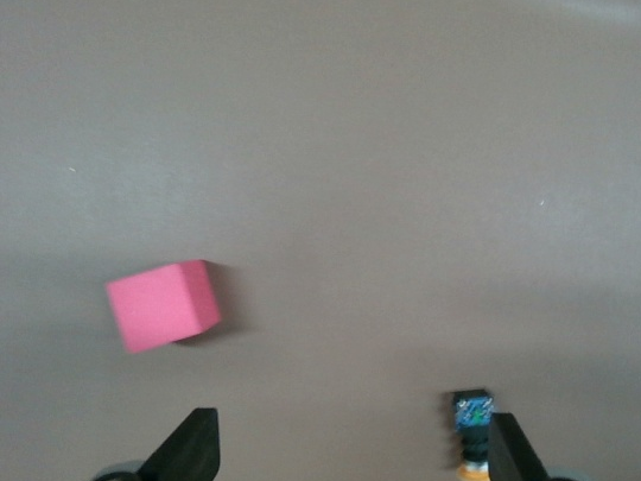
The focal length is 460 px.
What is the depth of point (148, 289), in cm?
35.9
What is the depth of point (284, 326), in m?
0.425
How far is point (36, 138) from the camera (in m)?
0.405
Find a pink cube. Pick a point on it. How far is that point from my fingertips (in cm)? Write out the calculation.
Where the fingertips would meet: pixel (354, 438), depth ≈ 16.4 cm
Pink cube: pixel (162, 305), depth ≈ 36.0 cm
Ahead = object depth − fingertip depth = 36.0 − 16.4 = 19.6 cm
Right of the fingertips ≈ -16.4 cm
Down from the fingertips ≈ -2.9 cm
Distance = √(ahead² + right² + down²) = √(19.6² + (-16.4)² + (-2.9)²) = 25.7 cm
